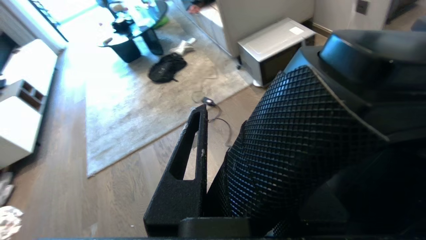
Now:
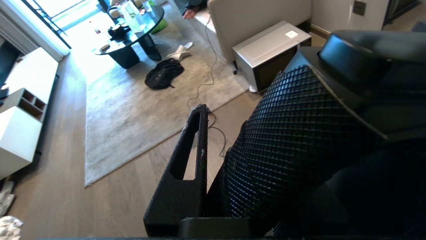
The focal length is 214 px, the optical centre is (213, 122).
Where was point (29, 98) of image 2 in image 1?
[28, 89]
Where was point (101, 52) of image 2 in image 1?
[104, 45]
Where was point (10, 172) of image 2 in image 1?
[9, 162]
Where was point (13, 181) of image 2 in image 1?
[12, 172]
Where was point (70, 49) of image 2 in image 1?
[67, 42]
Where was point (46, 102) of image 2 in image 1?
[44, 94]
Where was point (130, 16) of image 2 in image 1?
[135, 9]
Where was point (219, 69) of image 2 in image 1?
[223, 64]
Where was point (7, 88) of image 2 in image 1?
[4, 79]
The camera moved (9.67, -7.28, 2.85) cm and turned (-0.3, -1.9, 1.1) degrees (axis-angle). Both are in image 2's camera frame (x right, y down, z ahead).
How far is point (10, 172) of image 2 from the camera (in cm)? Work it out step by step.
In image 1: (9, 162)
Lens distortion: small
Without the rotation = (9, 162) rotated by (0.3, 1.9, -1.1) degrees = (23, 163)
Disparity in x = 23 - 10 = 13 px
Pixels from centre = 23 - 213 = -190 px
Depth = (focal length × move right - pixels from centre × move ahead) / disparity = (214 × 9.67 - (-190) × 2.85) / 13 = (2069.38 - (-541.5)) / 13 = 2610.88 / 13 = 200.8 cm
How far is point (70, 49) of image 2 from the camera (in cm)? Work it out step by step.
In image 1: (67, 42)
Lens distortion: small
Without the rotation = (67, 42) rotated by (0.3, 1.9, -1.1) degrees = (75, 45)
Disparity in x = 75 - 70 = 5 px, too small to triangulate
Depth by eye ≈ 398.5 cm
